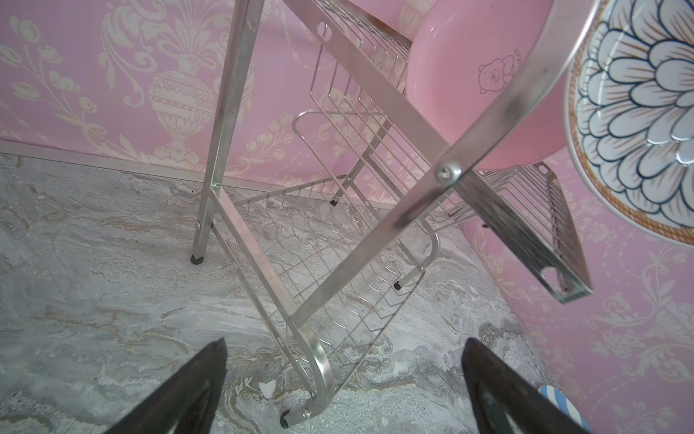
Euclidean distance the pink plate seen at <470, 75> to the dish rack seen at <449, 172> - 238 mm
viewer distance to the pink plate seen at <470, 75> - 275 mm
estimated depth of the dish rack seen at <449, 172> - 101 mm
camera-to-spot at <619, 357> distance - 588 mm
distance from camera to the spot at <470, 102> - 282 mm
